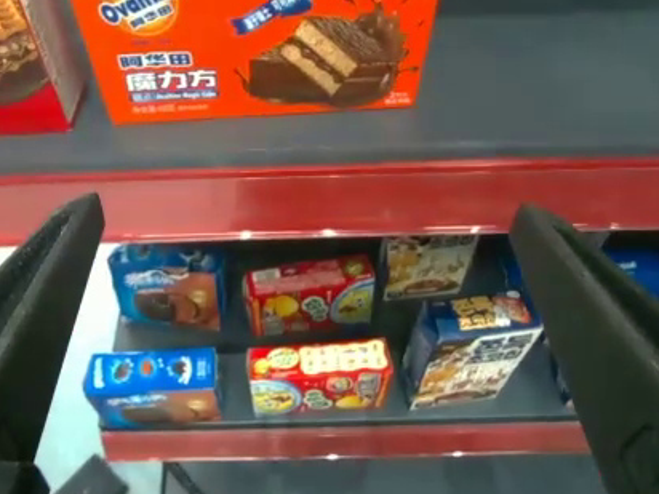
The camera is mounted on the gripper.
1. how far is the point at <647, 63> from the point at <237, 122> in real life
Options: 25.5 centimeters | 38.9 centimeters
25.5 centimeters
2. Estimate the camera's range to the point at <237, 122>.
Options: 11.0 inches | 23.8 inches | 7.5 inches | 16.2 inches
11.0 inches
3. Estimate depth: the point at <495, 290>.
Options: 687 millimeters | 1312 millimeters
687 millimeters
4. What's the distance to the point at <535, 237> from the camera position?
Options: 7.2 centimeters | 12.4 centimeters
12.4 centimeters
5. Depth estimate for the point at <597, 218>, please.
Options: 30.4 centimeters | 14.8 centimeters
30.4 centimeters
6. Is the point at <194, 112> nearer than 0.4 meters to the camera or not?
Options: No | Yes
Yes
